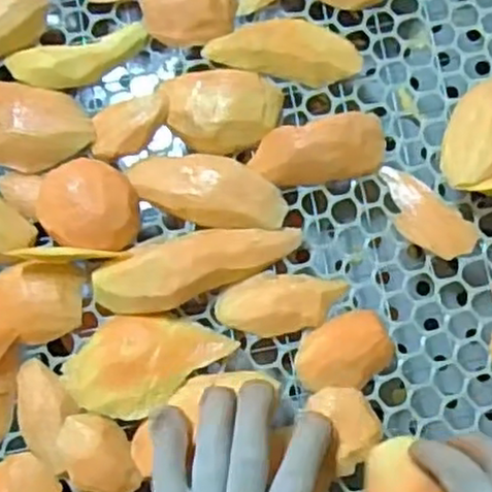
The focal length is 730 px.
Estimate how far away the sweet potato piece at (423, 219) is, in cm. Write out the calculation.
Endpoints: (379, 172), (473, 250)
True size: about 8.1 cm
Apparent size = sqrt((473 - 379)^2 + (250 - 172)^2) = 122 px
Distance = focal length * true size / apparent size = 730 * 8.1 / 122 = 48.5 cm
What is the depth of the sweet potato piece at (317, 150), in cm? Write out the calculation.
Endpoints: (249, 164), (385, 140)
True size: about 9.1 cm
Apparent size = sqrt((385 - 249)^2 + (164 - 140)^2) = 138 px
Distance = focal length * true size / apparent size = 730 * 9.1 / 138 = 48.1 cm
